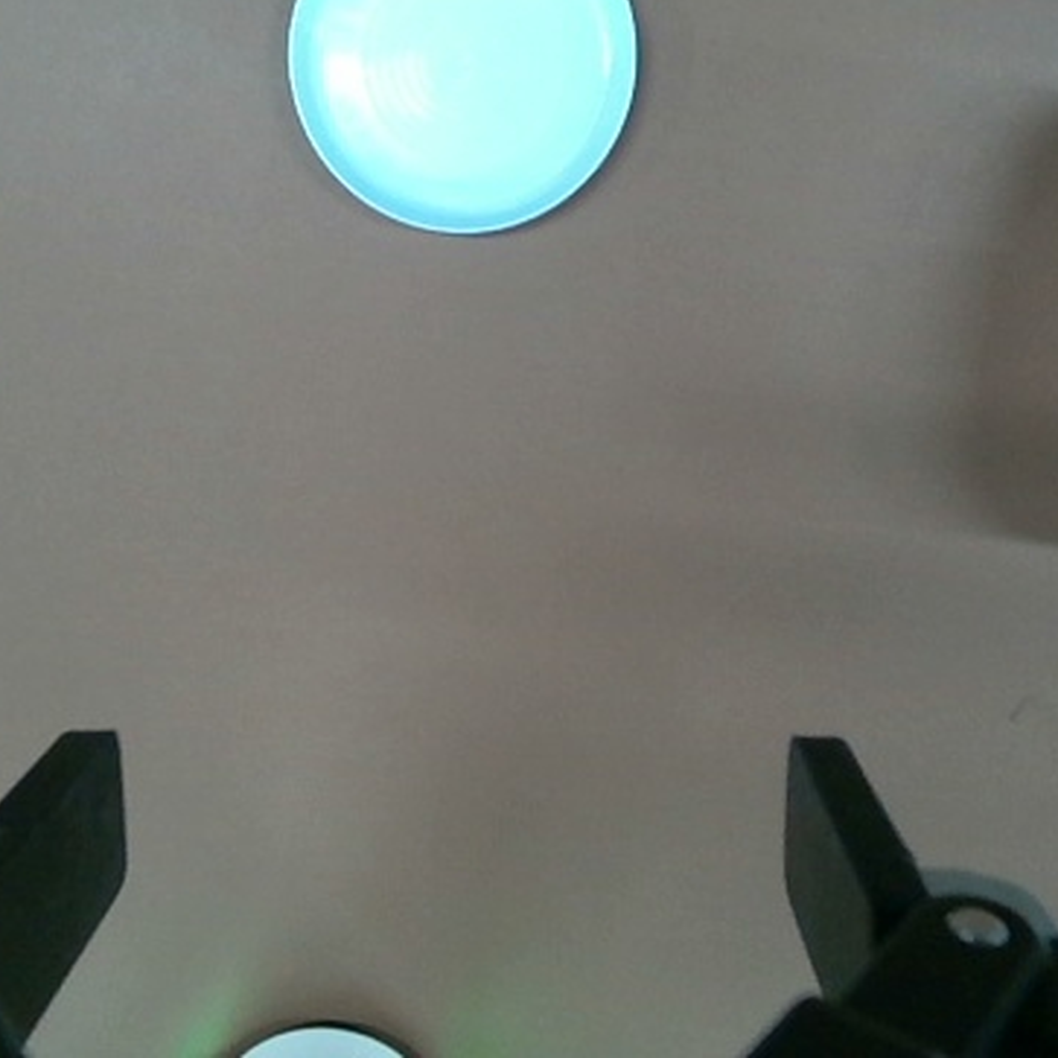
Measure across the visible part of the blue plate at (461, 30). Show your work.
Actual size ≈ 18.4 cm
Opposite edges: (290, 55), (636, 55)
Size in pixels = 636 − 290 = 346 px
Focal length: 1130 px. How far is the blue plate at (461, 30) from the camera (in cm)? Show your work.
Distance from the camera = focal length × actual size ÷ size in pixels = 1130 × 18.4 ÷ 346 = 60.1 cm
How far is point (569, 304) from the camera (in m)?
0.64
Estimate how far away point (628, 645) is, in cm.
66.7
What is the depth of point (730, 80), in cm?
61.9
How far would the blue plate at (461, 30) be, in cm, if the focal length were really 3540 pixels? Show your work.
Distance from the camera = focal length × actual size ÷ size in pixels = 3540 × 18.4 ÷ 346 = 188.3 cm
